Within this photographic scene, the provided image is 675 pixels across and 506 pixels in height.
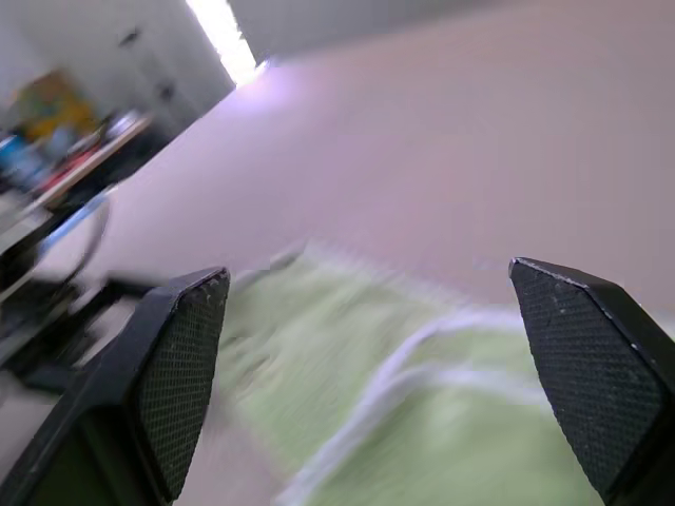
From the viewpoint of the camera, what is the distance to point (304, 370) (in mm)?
220

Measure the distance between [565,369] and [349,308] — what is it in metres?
0.165

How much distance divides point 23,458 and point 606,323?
86mm

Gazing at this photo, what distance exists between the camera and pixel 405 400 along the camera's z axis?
169 mm

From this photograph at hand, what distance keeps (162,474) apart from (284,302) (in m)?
0.208

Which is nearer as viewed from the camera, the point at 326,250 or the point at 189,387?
the point at 189,387

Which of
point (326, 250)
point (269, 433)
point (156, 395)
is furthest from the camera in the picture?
point (326, 250)

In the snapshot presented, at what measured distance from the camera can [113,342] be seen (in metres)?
0.065

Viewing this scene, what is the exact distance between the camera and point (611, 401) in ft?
0.218

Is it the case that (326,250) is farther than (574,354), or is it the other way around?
(326,250)

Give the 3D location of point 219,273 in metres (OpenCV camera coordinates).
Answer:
(-0.027, 0.005, 0.101)

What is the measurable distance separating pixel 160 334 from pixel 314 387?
0.501 ft

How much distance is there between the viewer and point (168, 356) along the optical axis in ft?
0.218

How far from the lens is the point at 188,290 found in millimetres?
78

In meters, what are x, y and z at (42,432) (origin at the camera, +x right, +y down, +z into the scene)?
(-0.037, 0.023, 0.053)

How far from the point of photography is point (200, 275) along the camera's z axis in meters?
0.093

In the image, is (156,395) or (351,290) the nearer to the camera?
(156,395)

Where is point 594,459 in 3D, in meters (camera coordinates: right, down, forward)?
(0.045, 0.035, 0.070)

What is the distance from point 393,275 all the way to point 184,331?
7.32 inches

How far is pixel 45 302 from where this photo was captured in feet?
0.816

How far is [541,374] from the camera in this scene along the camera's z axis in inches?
3.49

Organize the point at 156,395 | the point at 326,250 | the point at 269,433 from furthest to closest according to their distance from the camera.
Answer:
1. the point at 326,250
2. the point at 269,433
3. the point at 156,395
